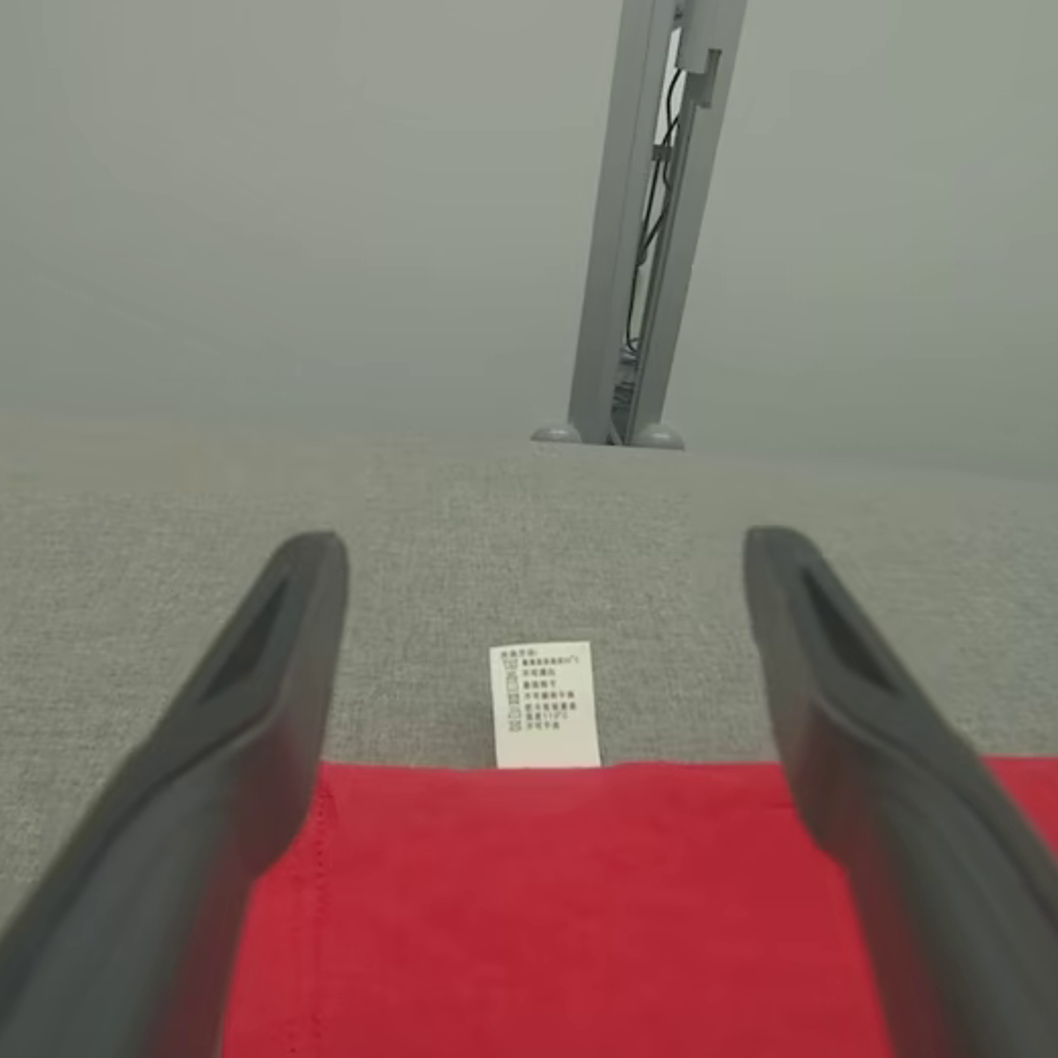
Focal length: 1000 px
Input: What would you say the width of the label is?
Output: 0.025 metres
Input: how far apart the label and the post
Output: 0.494 metres
